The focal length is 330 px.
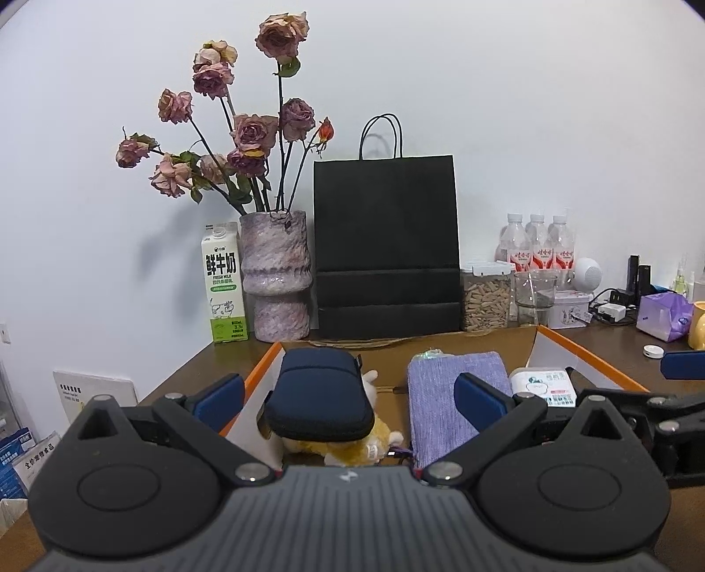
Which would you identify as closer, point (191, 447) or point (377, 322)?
point (191, 447)

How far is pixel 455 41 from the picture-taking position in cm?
58.6

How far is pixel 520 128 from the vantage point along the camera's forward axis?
623 mm

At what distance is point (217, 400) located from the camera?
117 millimetres

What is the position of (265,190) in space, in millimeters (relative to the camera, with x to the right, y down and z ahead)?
(-149, -183, 548)

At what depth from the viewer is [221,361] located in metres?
0.530

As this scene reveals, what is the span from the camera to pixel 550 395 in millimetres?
242

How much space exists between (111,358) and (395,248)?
855 millimetres

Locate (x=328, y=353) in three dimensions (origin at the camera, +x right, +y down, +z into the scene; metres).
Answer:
(-0.020, 0.055, 0.304)

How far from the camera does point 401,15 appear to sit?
57.7 cm

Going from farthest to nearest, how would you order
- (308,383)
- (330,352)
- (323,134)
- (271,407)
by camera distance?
(323,134) → (330,352) → (308,383) → (271,407)

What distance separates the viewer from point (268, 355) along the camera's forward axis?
339 mm

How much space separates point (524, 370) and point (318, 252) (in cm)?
40.8

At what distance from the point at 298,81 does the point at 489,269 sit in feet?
1.898

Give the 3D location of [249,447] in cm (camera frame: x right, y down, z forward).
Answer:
(-7.6, 11.6, 22.3)

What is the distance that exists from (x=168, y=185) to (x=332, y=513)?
0.544 meters

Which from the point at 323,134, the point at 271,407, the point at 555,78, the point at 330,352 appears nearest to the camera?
the point at 271,407

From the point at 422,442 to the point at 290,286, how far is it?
39.8cm

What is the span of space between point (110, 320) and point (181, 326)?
0.850ft

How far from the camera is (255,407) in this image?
0.264 meters

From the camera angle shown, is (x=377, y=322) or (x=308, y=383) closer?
(x=308, y=383)

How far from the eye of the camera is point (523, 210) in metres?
0.661

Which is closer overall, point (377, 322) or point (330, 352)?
point (330, 352)
